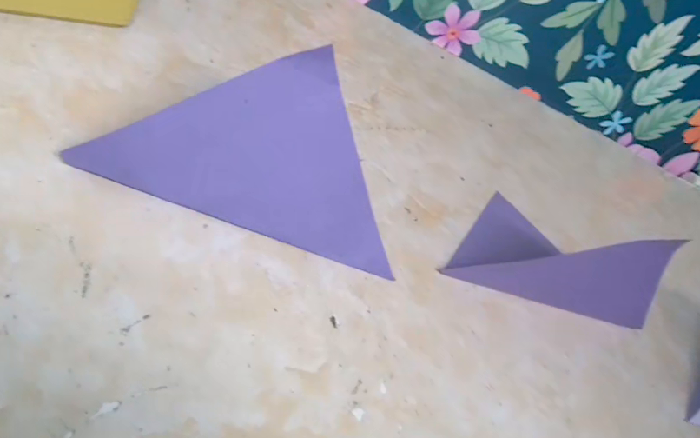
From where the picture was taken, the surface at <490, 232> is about 46.5 centimetres away.
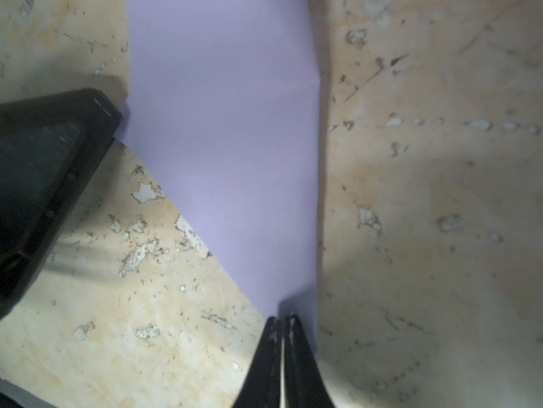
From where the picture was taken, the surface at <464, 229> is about 6.8 centimetres away.
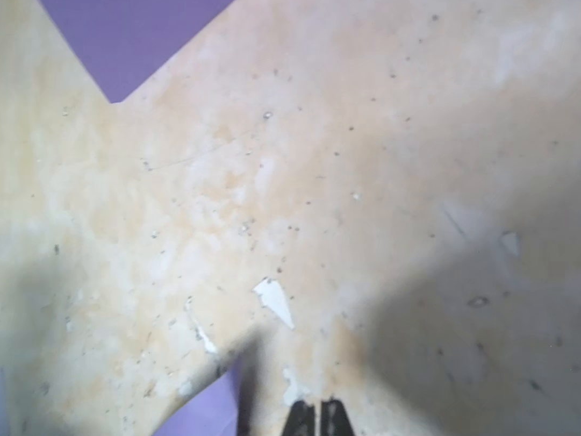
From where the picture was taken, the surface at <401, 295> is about 10.5 centimetres away.
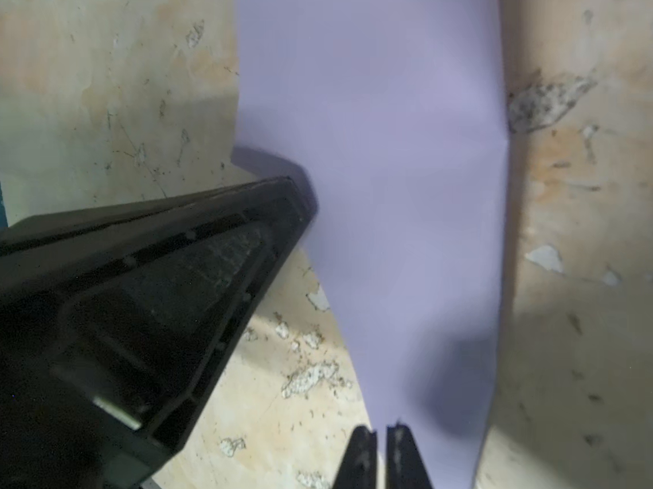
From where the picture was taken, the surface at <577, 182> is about 7.4 centimetres away.
